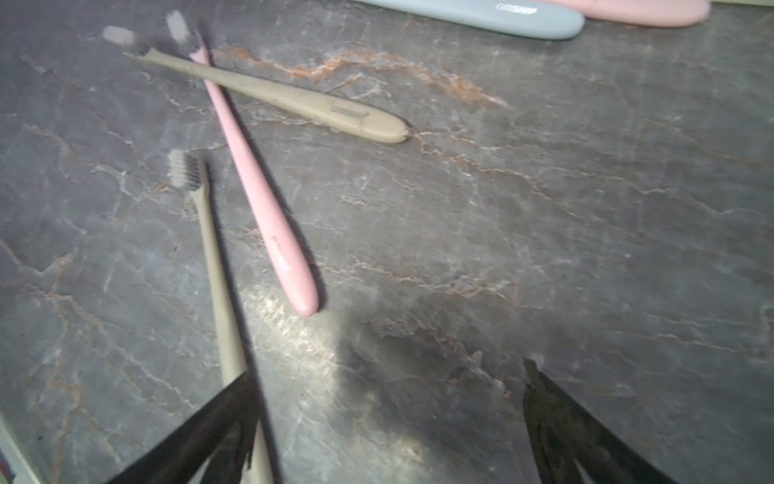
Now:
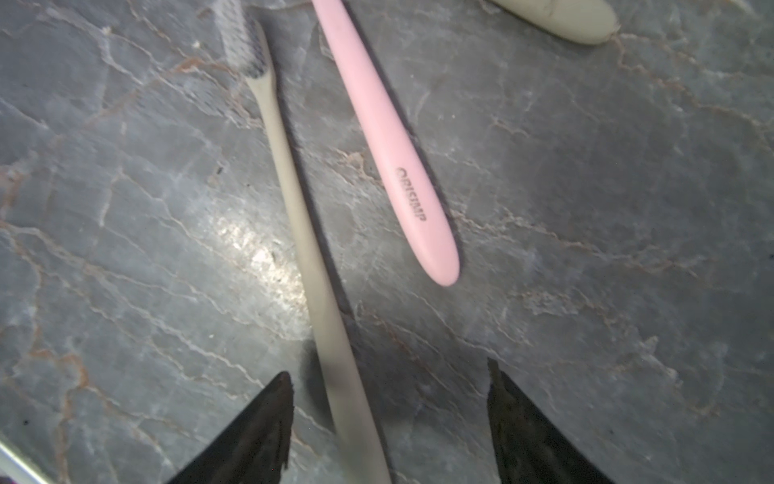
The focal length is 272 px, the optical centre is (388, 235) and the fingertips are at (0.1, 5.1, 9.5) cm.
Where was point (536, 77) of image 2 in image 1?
[367, 166]
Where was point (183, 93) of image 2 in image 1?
[159, 203]
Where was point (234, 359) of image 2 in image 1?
[173, 383]
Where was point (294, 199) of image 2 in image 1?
[215, 263]
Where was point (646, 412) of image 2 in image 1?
[483, 422]
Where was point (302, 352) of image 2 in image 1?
[217, 376]
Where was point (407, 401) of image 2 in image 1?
[290, 415]
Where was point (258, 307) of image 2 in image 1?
[191, 342]
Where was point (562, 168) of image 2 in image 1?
[391, 224]
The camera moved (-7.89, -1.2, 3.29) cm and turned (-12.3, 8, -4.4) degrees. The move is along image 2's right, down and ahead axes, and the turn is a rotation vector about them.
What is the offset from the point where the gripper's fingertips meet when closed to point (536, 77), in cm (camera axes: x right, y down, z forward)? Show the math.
Match in image 1: (367, 166)
Lens distortion: small
Corrected for the turn = (367, 166) rotated by (12.3, -8, 4.4) degrees = (333, 94)
Parallax in x = 333 − 536 = -203 px
Pixels from centre = 333 − 388 = -55 px
Depth = (focal length × move right − pixels from centre × move ahead) ÷ parallax = (272 × (-7.89) − (-55) × 3.29) ÷ (-203) = (-2146.08 − (-180.95)) ÷ (-203) = -1965.13 ÷ (-203) = 9.7 cm
Right of the camera ≈ 5.3 cm
Down from the camera ≈ -5.3 cm
From the fingertips = (right, down, depth) − fingertips = (5.3, -5.3, 9.7) − (0.1, 5.1, 9.5) = (5.2, -10.4, 0.2) cm
Would the fingertips close on that exact spot? no
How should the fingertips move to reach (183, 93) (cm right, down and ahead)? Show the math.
Match in image 1: (159, 203)
Lens distortion: small
Corrected for the turn = (159, 203) rotated by (12.3, -8, 4.4) degrees = (73, 108)
Parallax in x = 73 − 183 = -110 px
Pixels from centre = 73 − 388 = -315 px
Depth = (focal length × move right − pixels from centre × move ahead) ÷ parallax = (272 × (-7.89) − (-315) × 3.29) ÷ (-110) = (-2146.08 − (-1036.35)) ÷ (-110) = -1109.73 ÷ (-110) = 10.1 cm
Right of the camera ≈ -7.7 cm
Down from the camera ≈ -4.9 cm
From the fingertips = (right, down, depth) − fingertips = (-7.7, -4.9, 10.1) − (0.1, 5.1, 9.5) = (-7.8, -10.0, 0.6) cm
Would the fingertips close on that exact spot? no
